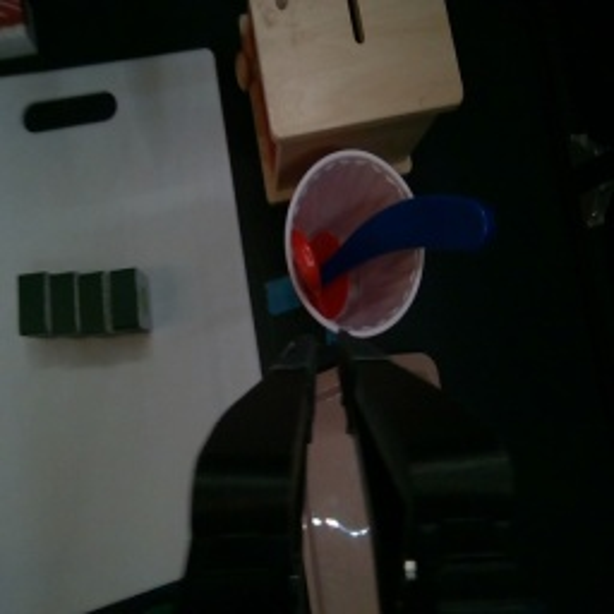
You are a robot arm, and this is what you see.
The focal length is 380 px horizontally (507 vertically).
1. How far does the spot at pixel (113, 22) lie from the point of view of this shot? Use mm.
Its depth is about 370 millimetres.
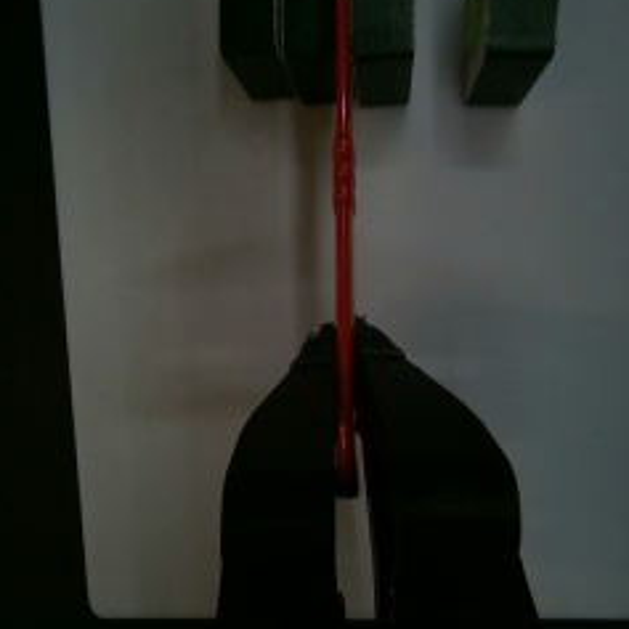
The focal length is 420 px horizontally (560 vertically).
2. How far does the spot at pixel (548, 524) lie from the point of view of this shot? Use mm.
Its depth is about 176 millimetres.
